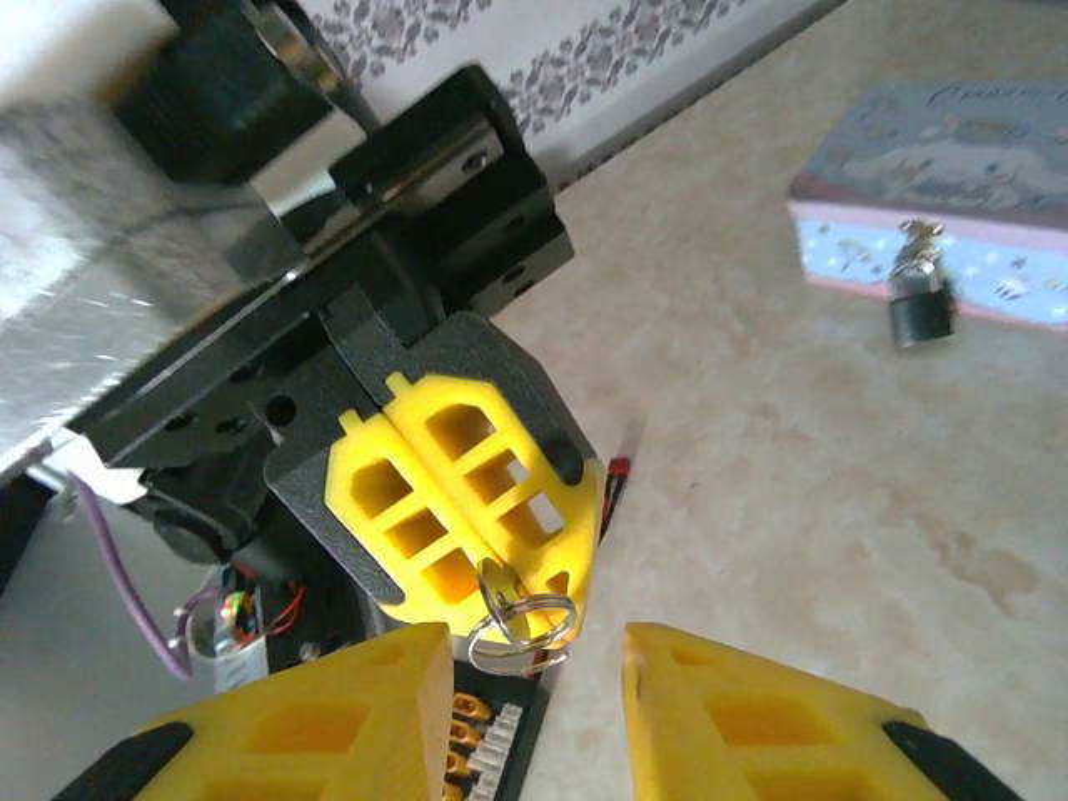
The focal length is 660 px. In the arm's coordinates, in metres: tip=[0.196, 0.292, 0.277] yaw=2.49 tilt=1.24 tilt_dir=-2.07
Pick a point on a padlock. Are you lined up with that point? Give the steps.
Padlock: pixel (920, 304)
Where the gripper would land, going straight down: below the picture
Error right in the picture ≈ 0.156 m
Error up in the picture ≈ 0.275 m
Picture right, in the arm's axes = (cos(yaw), sin(yaw)) = (cos(2.49), sin(2.49)) = (-0.795, 0.606)
Picture up, in the arm's axes = (-sin(yaw), cos(yaw)) = (-0.606, -0.795)
Move = error right × picture right + error up × picture up = 0.156 × (-0.795, 0.606) + 0.275 × (-0.606, -0.795) = (-0.291, -0.124) m
Goal = tip + move = (0.196, 0.292) + (-0.291, -0.124) = (-0.095, 0.168) m
Distance to move = √((-0.291)² + (-0.124)²) = 0.316 m
Lined up (within 0.02 m)? 0.316 ≥ 0.02, so no
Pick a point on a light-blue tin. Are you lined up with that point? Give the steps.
Light-blue tin: pixel (985, 151)
Where the gripper would land, going straight down: below the picture
Error right in the picture ≈ 0.212 m
Error up in the picture ≈ 0.330 m
Picture right, in the arm's axes = (cos(yaw), sin(yaw)) = (cos(2.49), sin(2.49)) = (-0.795, 0.606)
Picture up, in the arm's axes = (-sin(yaw), cos(yaw)) = (-0.606, -0.795)
Move = error right × picture right + error up × picture up = 0.212 × (-0.795, 0.606) + 0.330 × (-0.606, -0.795) = (-0.369, -0.134) m
Goal = tip + move = (0.196, 0.292) + (-0.369, -0.134) = (-0.173, 0.158) m
Distance to move = √((-0.369)² + (-0.134)²) = 0.393 m
Lined up (within 0.02 m)? 0.393 ≥ 0.02, so no
